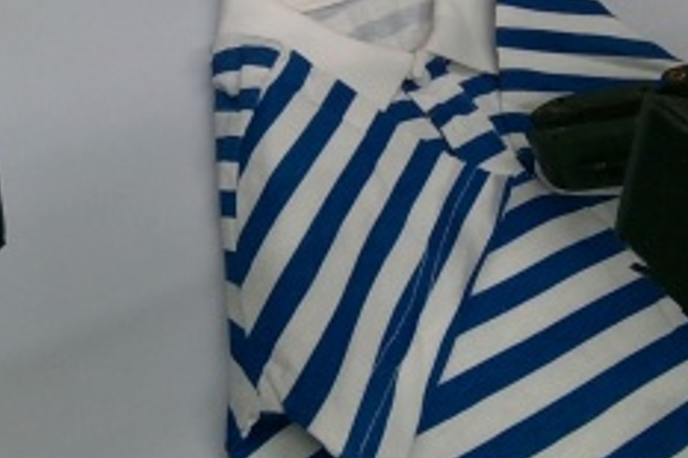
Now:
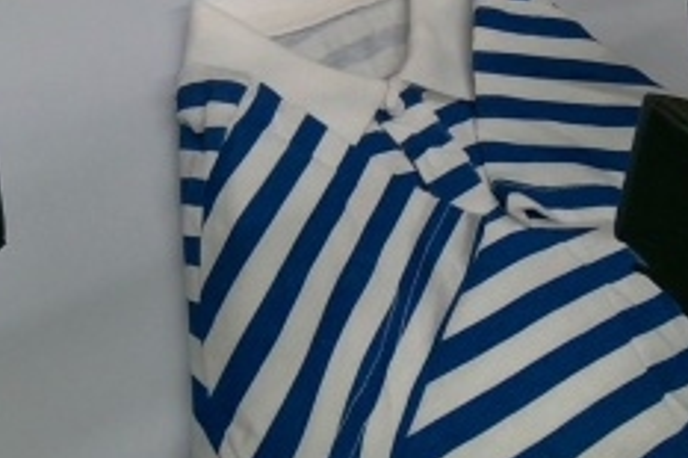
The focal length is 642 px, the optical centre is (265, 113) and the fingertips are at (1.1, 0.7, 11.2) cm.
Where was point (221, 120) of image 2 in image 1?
[255, 82]
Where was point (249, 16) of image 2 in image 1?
out of view
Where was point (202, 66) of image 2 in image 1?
[236, 35]
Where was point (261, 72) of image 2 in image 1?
[293, 42]
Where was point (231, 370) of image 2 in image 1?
[269, 311]
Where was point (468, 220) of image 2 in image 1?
[494, 181]
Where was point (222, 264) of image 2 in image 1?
[258, 214]
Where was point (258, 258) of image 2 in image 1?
[292, 208]
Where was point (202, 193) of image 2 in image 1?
[237, 149]
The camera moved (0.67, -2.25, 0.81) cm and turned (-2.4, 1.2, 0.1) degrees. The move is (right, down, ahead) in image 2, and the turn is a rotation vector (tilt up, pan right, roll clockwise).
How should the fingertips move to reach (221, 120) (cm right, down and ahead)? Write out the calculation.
In image 1: (255, 82)
Lens distortion: small
Corrected for the turn = (255, 82) rotated by (2.4, -1.2, -0.1) degrees = (241, 55)
Parallax in y = 55 − 120 = -65 px
Pixels from centre = 55 − 113 = -58 px
Depth = (focal length × move down − pixels from centre × move ahead) / parallax = (642 × (-2.25) − (-58) × 0.81) / (-65) = (-1444.5 − (-46.98)) / (-65) = -1397.52 / (-65) = 21.5 cm
Right of the camera = (x − centre x) × depth / focal length = (221 − 265) × 21.5 / 642 = -1.5 cm
Down from the camera = (y − centre y) × depth / focal length = (120 − 113) × 21.5 / 642 = 0.2 cm
From the fingertips = (right, down, depth) − fingertips = (-1.5, 0.2, 21.5) − (1.1, 0.7, 11.2) = (-2.6, -0.5, 10.3) cm
Between the fingers? no
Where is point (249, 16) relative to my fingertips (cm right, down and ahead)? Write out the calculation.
In image 1: out of view, so can't triangulate
Depth ≈ 25.2 cm
Right of the camera = (x − centre x) × depth / focal length = (249 − 265) × 25.2 / 642 = -0.6 cm
Down from the camera = (y − centre y) × depth / focal length = (16 − 113) × 25.2 / 642 = -3.8 cm
From the fingertips = (right, down, depth) − fingertips = (-0.6, -3.8, 25.2) − (1.1, 0.7, 11.2) = (-1.7, -4.5, 14.0) cm
Between the fingers? no
